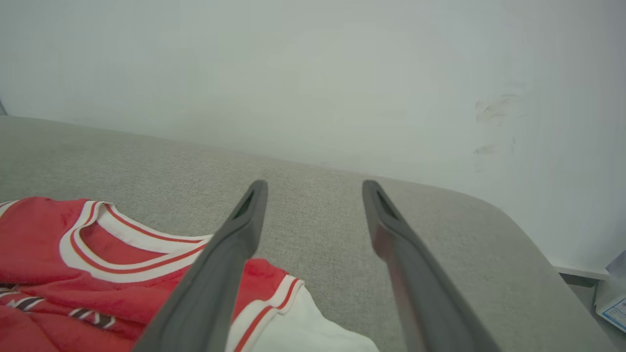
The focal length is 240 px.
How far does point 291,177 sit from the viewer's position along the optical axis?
36.2cm

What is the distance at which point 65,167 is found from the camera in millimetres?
306

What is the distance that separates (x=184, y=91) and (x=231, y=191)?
405 mm

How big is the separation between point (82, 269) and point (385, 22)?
55.1cm

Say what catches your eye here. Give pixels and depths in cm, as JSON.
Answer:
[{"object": "pale wall", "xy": [313, 73], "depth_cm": 51.0}, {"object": "collar", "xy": [122, 253], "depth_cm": 20.7}]

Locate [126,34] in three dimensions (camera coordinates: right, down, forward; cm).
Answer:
(-42.5, -31.8, 53.1)

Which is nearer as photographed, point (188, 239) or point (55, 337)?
point (55, 337)

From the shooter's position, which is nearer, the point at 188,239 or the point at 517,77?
the point at 188,239

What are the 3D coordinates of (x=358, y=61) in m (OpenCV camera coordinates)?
(0.095, -0.227, 0.487)

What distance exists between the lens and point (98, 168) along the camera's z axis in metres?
0.313

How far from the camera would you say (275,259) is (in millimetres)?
230

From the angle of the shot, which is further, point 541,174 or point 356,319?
point 541,174

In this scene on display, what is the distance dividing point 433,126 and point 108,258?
57.8 cm

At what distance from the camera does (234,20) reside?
0.484 m

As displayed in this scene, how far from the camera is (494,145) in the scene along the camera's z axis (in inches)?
20.73

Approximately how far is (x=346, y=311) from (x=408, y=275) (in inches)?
6.26

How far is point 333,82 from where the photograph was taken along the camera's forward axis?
0.514m

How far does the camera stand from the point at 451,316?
55 millimetres
